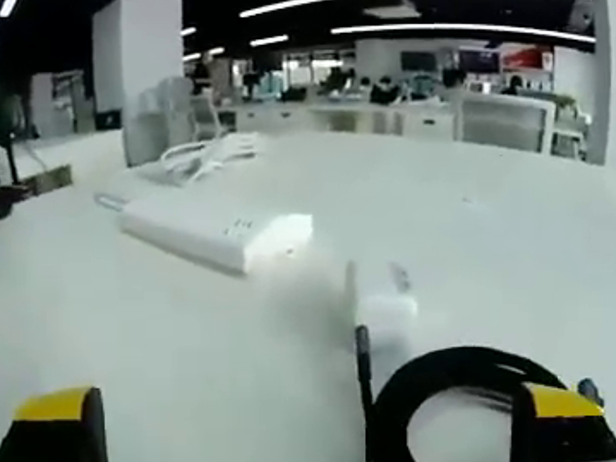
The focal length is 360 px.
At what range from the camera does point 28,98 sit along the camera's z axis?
13.070 ft

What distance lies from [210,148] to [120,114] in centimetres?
437.9

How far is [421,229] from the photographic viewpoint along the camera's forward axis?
1.151 ft

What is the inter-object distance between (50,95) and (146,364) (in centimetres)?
602.8

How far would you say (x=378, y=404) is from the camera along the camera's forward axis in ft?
0.446

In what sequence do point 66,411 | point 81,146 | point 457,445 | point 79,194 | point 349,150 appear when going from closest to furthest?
1. point 66,411
2. point 457,445
3. point 79,194
4. point 349,150
5. point 81,146

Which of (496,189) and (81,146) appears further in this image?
(81,146)

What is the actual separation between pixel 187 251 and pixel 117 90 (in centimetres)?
482.6

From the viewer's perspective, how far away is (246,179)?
0.567m

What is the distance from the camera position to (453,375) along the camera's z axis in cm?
14.6

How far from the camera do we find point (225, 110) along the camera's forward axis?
329.6 centimetres

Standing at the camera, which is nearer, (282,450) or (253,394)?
(282,450)

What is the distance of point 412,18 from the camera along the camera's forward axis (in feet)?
15.526

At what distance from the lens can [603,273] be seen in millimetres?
241

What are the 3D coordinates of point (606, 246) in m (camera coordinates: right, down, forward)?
(0.317, 0.016, 0.289)

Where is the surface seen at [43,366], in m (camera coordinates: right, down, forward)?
(-0.163, 0.083, 0.169)

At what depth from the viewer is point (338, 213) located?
401 millimetres

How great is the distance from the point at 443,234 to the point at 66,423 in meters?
0.333

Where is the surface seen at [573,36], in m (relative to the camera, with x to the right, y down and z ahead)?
(4.020, -2.950, 3.798)

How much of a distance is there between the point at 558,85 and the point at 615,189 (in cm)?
546.1

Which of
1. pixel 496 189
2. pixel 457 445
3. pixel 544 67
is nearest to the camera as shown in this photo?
pixel 457 445

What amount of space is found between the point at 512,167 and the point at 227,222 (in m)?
0.591
